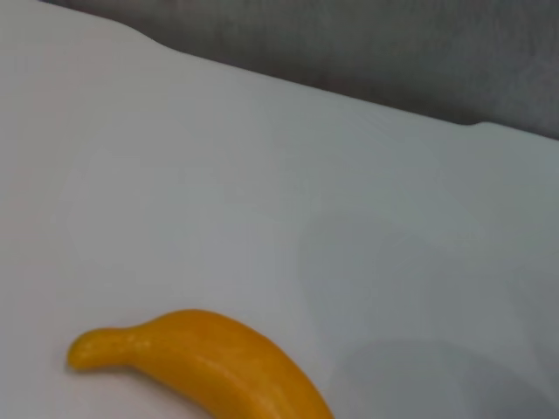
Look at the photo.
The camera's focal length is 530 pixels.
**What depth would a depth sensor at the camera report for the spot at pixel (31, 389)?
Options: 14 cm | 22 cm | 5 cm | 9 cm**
22 cm

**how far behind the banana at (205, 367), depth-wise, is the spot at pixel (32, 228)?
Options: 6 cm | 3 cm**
6 cm

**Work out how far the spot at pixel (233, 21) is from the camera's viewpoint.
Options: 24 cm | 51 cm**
51 cm

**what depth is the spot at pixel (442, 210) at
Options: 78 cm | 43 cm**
43 cm

